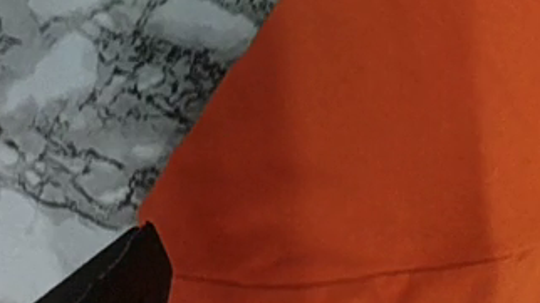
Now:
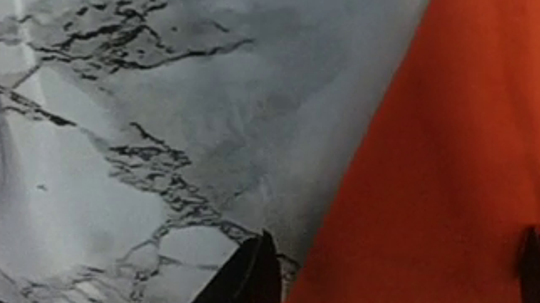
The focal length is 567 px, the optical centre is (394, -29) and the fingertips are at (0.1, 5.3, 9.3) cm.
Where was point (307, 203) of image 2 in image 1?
out of view
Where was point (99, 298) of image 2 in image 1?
[109, 26]
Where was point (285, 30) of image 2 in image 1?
out of view
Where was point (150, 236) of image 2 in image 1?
out of view
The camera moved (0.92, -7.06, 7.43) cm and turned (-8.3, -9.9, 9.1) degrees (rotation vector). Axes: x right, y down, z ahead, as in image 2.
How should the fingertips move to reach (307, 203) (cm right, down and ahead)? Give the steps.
In image 1: out of view, so can't triangulate
Depth ≈ 9.8 cm
Right of the camera ≈ -1.6 cm
Down from the camera ≈ 4.3 cm
Offset = (right, down, depth) - fingertips = (-1.6, 4.3, 9.8) - (0.1, 5.3, 9.3) = (-1.7, -1.0, 0.5) cm
Between the fingers? maybe
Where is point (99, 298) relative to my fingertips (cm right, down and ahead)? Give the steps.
In image 1: (109, 26)
Lens distortion: too large to triangulate
Depth ≈ 10.3 cm
Right of the camera ≈ -6.8 cm
Down from the camera ≈ 7.5 cm
Offset = (right, down, depth) - fingertips = (-6.8, 7.5, 10.3) - (0.1, 5.3, 9.3) = (-6.9, 2.2, 1.0) cm
Between the fingers? no
